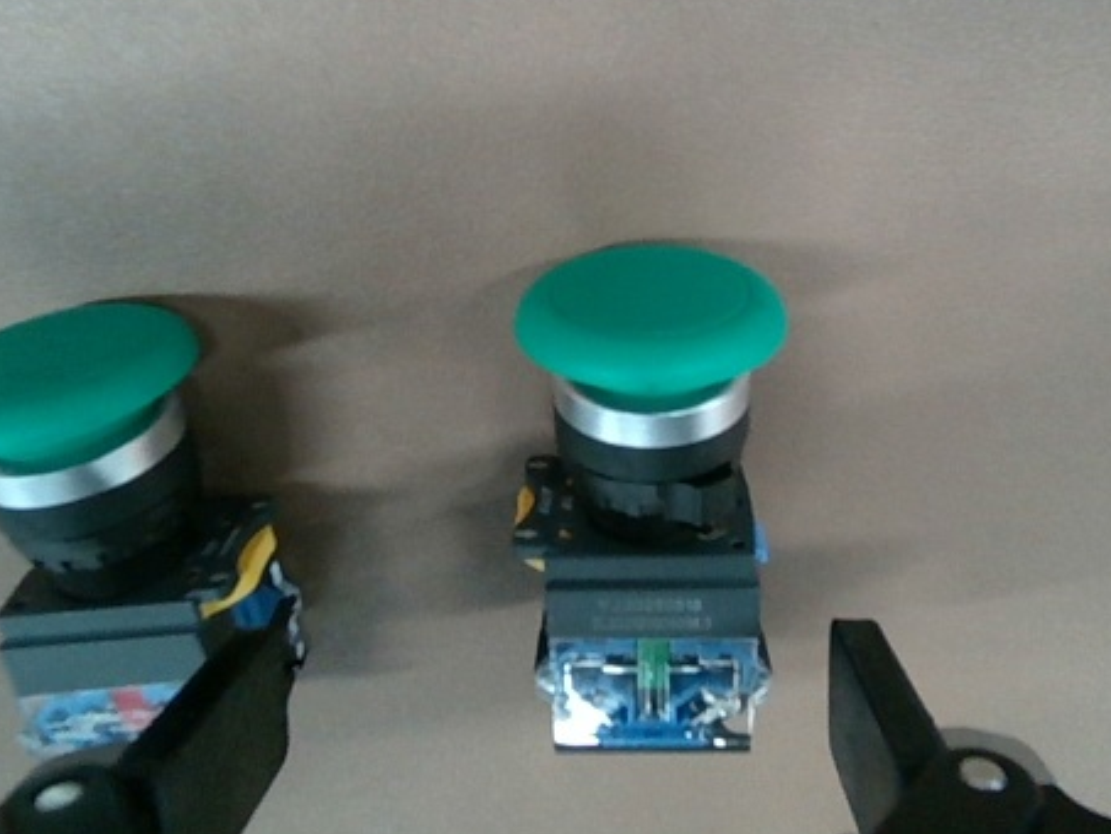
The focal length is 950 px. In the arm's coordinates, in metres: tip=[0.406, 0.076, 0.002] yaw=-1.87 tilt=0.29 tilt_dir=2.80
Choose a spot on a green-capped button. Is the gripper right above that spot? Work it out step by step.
Green-capped button: pixel (64, 386)
Going straight down, the gripper lands at: (561, 647)
Gap right in the picture ≈ -0.066 m
Gap up in the picture ≈ 0.058 m
Picture right, in the arm's axes = (cos(yaw), sin(yaw)) = (cos(-1.87), sin(-1.87)) = (-0.295, -0.956)
Picture up, in the arm's axes = (-sin(yaw), cos(yaw)) = (0.956, -0.295)
Move = gap right * picture right + gap up * picture up = -0.066 * (-0.295, -0.956) + 0.058 * (0.956, -0.295) = (0.075, 0.046) m
Target = tip + move = (0.406, 0.076) + (0.075, 0.046) = (0.481, 0.122) m
Distance to move = sqrt(0.075^2 + 0.046^2) = 0.088 m
Lined up (within 0.02 m)? 0.088 >= 0.02, so no
